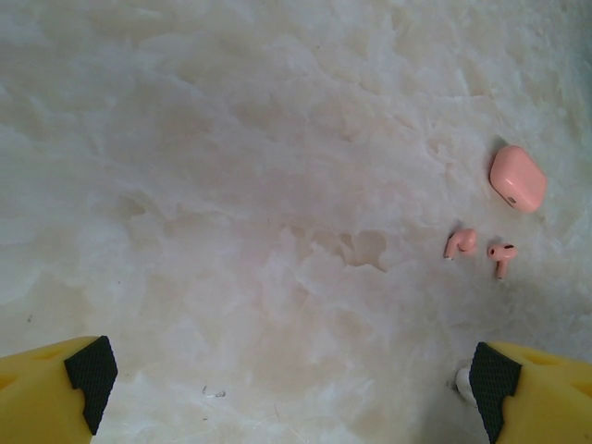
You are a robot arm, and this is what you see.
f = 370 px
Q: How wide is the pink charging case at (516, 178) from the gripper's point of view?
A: 59 mm
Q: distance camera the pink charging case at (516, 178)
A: 307 mm
